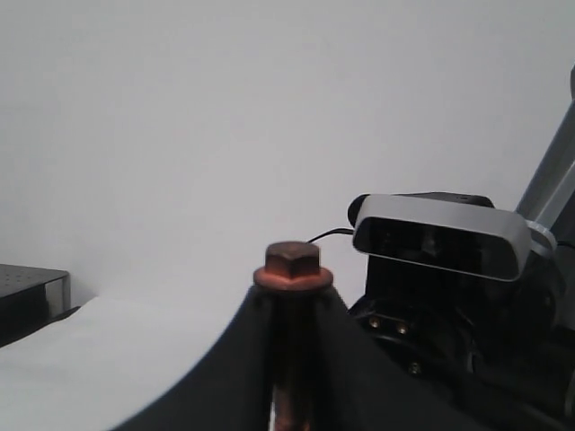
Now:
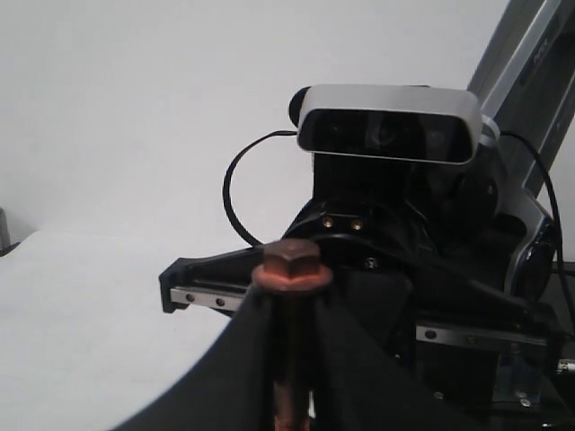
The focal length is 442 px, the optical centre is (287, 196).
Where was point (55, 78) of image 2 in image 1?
[134, 158]
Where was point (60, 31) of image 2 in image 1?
[145, 119]
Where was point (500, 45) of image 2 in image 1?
[556, 159]
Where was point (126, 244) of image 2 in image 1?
[176, 317]
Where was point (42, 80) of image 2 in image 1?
[123, 159]
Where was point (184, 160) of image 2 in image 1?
[240, 239]
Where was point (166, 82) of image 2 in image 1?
[232, 166]
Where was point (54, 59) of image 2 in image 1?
[136, 142]
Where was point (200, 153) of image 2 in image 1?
[256, 234]
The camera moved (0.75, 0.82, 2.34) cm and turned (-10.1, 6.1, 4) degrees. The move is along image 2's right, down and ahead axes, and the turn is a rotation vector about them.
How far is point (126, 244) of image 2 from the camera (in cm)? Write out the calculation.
In image 1: (176, 317)
Lens distortion: small
Without the rotation = (176, 317) rotated by (10.1, -6.1, -4) degrees = (135, 248)
Disparity in x = 135 - 126 = 9 px, too small to triangulate
Depth ~ 75.1 cm
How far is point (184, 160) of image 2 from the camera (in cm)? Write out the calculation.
In image 1: (240, 239)
Lens distortion: small
Without the rotation = (240, 239) rotated by (10.1, -6.1, -4) degrees = (192, 166)
Disparity in x = 192 - 184 = 8 px, too small to triangulate
Depth ~ 74.0 cm
